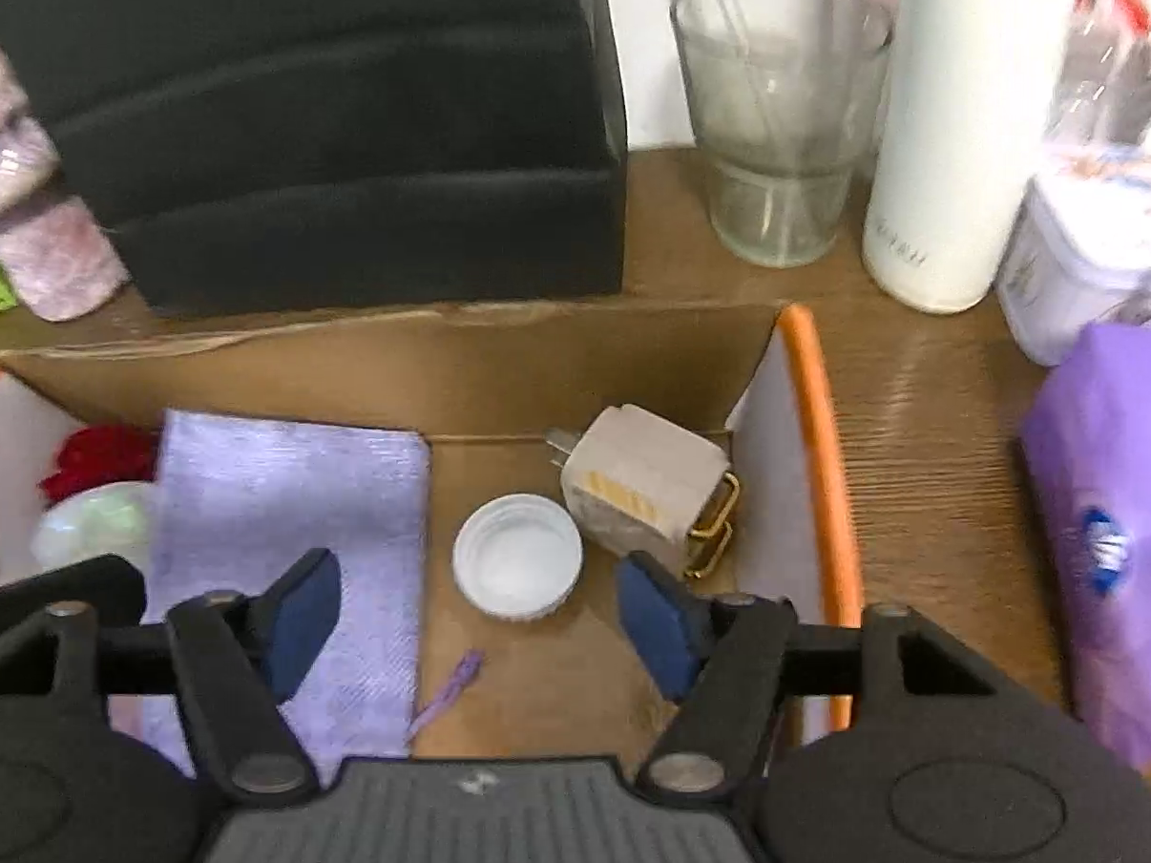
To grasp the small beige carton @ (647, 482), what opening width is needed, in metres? About 0.051 metres
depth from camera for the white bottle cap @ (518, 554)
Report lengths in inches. About 8.5 inches
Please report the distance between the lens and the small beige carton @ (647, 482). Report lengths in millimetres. About 193 millimetres
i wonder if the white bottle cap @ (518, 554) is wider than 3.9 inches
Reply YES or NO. NO
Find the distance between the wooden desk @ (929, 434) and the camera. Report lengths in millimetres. About 219 millimetres
